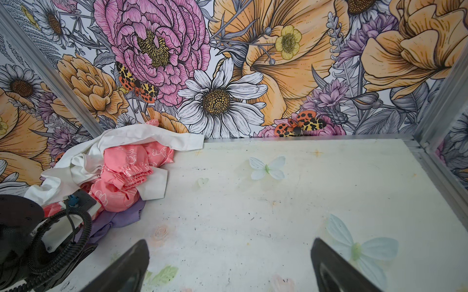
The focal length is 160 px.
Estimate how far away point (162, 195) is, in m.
0.471
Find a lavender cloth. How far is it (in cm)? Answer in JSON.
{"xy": [109, 219], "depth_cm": 42.5}
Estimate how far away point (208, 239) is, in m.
0.354
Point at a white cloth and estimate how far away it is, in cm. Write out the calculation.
Position in the image: (151, 190)
Opposite edges: (148, 199), (154, 167)
Span in pixels = √((154 − 148)² + (199 − 167)²) = 33 px
Real span ≈ 8.9 cm
Depth = focal length × real span ÷ span in pixels = 160 × 8.9 ÷ 33 = 43.2 cm
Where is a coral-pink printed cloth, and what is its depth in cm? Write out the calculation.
Position in the image: (116, 200)
Opposite edges: (110, 211), (116, 187)
Span in pixels = √((116 − 110)² + (211 − 187)²) = 25 px
Real span ≈ 5.8 cm
Depth = focal length × real span ÷ span in pixels = 160 × 5.8 ÷ 25 = 37.1 cm
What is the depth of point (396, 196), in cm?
32.8
